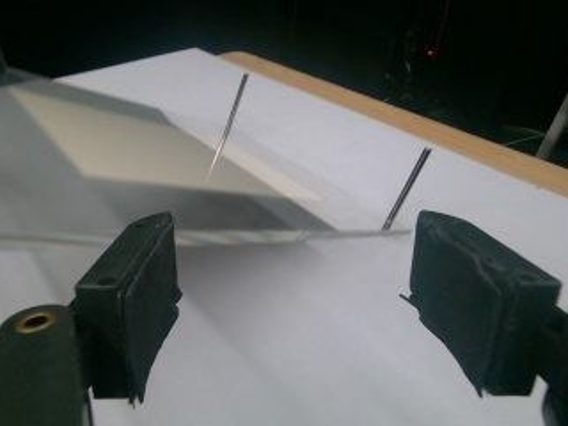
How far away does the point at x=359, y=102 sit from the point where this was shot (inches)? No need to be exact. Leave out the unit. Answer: 23
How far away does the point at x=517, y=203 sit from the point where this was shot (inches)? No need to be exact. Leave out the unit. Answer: 14
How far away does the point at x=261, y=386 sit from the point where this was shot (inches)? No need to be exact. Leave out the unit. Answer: 8
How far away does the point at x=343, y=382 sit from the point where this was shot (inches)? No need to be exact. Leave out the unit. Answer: 9
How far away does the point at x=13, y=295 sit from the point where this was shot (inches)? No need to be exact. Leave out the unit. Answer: 10
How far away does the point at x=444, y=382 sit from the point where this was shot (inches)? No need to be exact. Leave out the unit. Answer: 9
